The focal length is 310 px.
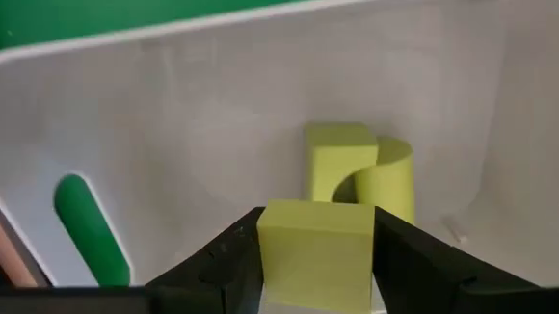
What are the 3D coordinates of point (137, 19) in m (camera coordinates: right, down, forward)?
(-0.062, -0.060, 0.138)

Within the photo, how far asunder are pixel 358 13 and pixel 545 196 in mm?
120

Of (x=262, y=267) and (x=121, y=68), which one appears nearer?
(x=262, y=267)

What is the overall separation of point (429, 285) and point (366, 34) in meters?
0.116

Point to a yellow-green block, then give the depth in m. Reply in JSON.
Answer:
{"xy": [318, 255], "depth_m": 0.087}

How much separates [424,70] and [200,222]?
0.493 feet

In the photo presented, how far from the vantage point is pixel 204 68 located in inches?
5.88

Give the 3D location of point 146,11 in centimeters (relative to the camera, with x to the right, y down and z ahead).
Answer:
(-5.7, -6.3, 13.7)

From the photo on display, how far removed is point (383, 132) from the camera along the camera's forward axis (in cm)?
16.7

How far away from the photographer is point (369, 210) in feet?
0.300

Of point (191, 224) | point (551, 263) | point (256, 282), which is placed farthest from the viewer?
point (191, 224)

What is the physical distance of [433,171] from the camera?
0.179 m

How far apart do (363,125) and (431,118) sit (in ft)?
0.125

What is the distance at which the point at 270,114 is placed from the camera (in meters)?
0.161

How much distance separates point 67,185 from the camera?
0.570 ft

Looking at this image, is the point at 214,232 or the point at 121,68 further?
the point at 214,232

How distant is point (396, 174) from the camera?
144 millimetres

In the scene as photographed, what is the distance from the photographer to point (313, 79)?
153 mm
